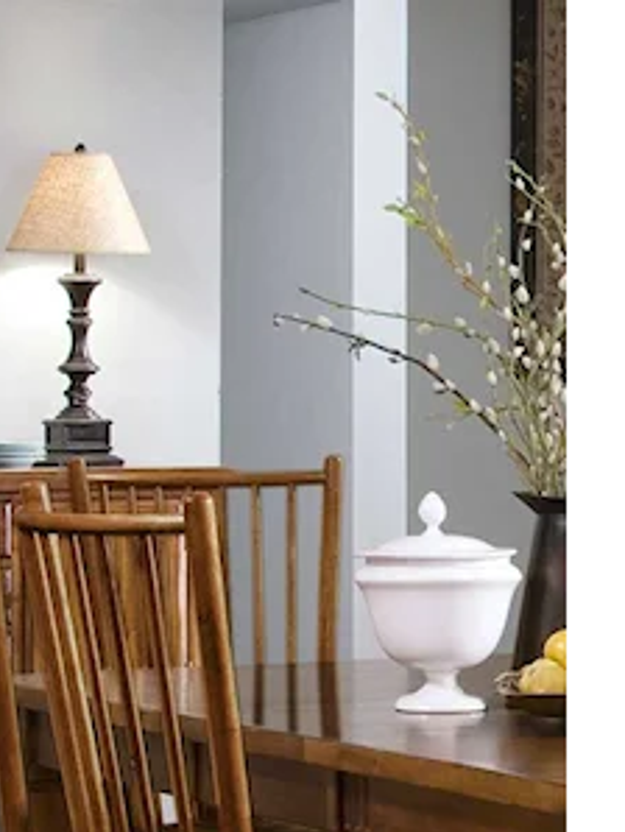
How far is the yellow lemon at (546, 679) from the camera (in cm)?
415.5
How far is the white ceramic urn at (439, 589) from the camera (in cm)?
415.2
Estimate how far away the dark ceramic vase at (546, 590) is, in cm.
437.8
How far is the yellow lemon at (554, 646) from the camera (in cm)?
422.6
